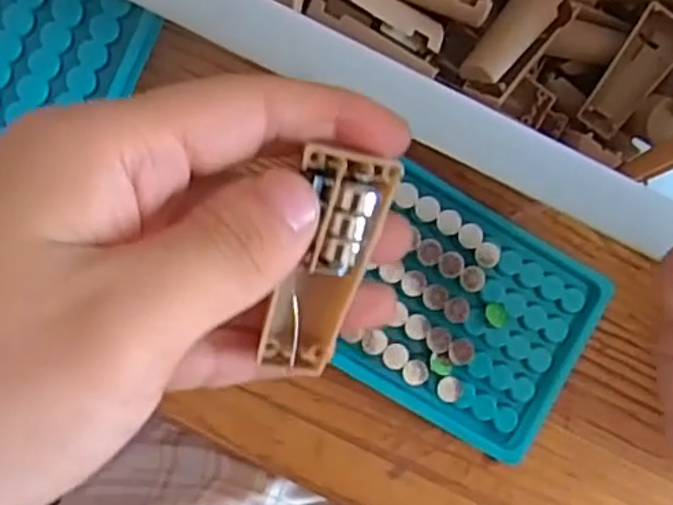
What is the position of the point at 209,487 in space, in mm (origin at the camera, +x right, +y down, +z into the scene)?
(-60, 112, 368)

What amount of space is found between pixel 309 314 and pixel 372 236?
0.022 m

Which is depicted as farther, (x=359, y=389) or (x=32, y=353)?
(x=359, y=389)

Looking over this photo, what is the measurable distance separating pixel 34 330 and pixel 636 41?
0.256 meters

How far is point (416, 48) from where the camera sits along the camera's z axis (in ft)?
0.873

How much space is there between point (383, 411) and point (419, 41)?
17.3 centimetres

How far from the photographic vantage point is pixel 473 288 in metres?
0.347

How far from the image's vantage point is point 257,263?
13.6cm

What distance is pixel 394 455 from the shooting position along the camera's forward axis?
0.358 m

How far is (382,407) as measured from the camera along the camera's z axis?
0.358 meters

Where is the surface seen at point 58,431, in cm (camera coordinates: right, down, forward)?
(-4.0, 2.6, 11.1)

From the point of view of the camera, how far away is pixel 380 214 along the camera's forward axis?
0.161 m

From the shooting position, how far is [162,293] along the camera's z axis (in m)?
0.122

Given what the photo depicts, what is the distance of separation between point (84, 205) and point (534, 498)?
0.989ft

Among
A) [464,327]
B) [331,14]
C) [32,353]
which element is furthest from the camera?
[464,327]

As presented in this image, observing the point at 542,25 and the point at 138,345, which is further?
the point at 542,25

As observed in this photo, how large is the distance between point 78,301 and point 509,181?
0.509ft

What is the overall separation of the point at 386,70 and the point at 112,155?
125mm

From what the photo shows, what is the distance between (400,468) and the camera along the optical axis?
1.177ft

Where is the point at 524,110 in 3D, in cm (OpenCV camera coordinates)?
(7.2, -5.5, 29.6)

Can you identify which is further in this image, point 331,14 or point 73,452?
point 331,14

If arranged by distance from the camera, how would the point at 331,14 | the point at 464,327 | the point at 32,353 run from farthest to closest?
the point at 464,327, the point at 331,14, the point at 32,353

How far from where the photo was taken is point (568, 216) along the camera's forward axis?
0.231 metres
